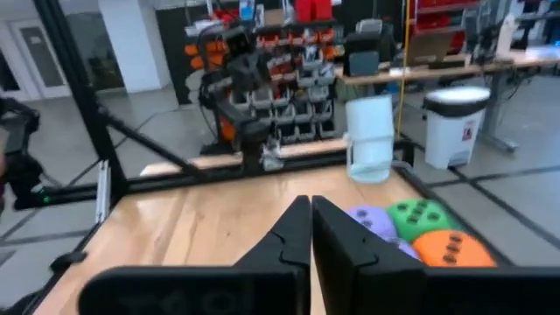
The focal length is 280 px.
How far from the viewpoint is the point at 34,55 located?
476.5 centimetres

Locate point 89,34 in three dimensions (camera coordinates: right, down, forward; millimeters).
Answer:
(-3147, -2047, 4571)

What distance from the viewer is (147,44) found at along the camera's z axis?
15.265 ft

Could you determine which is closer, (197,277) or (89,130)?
(197,277)

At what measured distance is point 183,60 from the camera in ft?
12.23

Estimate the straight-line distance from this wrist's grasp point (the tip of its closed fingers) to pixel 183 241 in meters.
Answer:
0.52

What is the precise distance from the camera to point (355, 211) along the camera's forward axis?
1.506 ft

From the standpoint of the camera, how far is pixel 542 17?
4173 mm

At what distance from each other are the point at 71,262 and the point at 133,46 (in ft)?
16.53

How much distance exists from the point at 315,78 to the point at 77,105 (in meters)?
1.74

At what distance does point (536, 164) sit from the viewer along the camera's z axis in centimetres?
216.6

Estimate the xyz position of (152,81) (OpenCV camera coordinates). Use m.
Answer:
(-2.263, -1.362, 4.905)

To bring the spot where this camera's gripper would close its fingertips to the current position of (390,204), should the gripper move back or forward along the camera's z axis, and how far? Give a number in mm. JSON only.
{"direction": "forward", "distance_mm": 488}

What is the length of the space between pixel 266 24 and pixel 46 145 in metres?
3.55

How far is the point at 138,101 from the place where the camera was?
16.484ft

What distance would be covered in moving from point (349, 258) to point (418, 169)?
2.49 meters

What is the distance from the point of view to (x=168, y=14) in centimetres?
352.7

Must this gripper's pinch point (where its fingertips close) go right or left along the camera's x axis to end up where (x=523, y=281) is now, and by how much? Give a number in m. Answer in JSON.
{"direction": "right", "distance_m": 0.019}

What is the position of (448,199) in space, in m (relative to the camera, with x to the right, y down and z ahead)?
(1.117, 0.268, 1.898)

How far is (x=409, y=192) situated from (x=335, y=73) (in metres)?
1.80

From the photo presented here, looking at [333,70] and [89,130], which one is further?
[333,70]

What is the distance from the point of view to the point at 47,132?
4212 millimetres

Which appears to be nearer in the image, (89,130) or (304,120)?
(89,130)

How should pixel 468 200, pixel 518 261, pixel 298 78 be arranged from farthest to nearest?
pixel 298 78
pixel 468 200
pixel 518 261

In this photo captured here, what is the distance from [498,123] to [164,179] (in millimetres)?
3243

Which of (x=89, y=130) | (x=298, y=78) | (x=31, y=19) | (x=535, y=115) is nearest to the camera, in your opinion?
(x=89, y=130)

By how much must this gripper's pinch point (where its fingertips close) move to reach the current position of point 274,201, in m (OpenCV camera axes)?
(-0.030, 0.077, 0.545)
